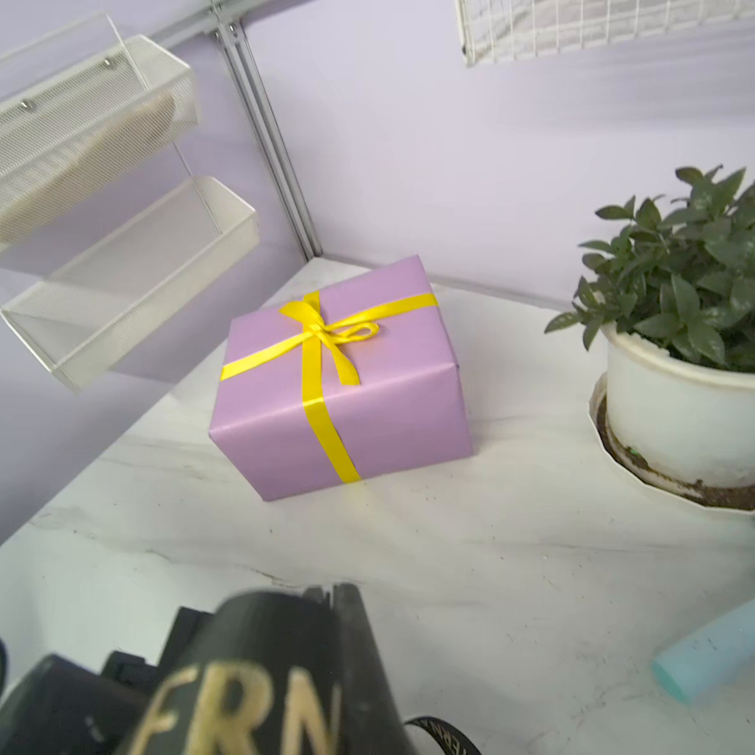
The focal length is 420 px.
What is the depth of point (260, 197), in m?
0.775
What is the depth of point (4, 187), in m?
0.408
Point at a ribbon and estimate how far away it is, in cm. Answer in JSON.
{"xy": [319, 334], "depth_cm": 42.4}
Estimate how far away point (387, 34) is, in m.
0.493
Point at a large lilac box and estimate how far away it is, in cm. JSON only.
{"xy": [399, 418], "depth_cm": 38.9}
